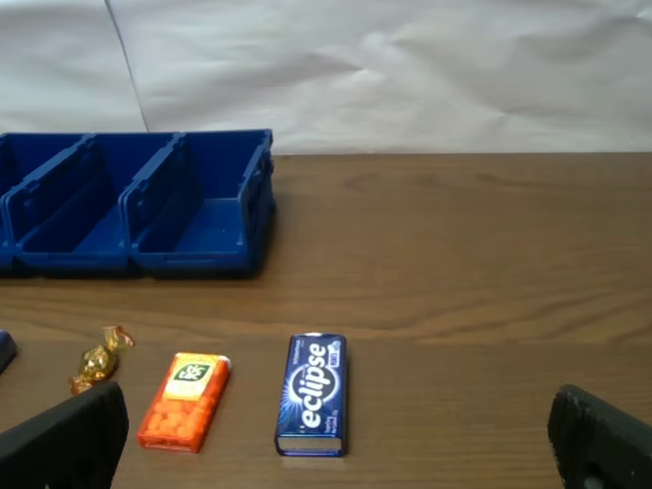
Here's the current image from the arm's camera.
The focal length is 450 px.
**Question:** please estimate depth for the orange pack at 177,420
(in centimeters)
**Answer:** 26.4

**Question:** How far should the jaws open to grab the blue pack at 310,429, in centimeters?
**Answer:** 3.7

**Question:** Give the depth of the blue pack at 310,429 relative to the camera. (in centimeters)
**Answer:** 24.9

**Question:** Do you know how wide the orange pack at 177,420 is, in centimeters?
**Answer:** 3.9

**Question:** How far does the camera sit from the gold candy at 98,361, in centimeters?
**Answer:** 30.7

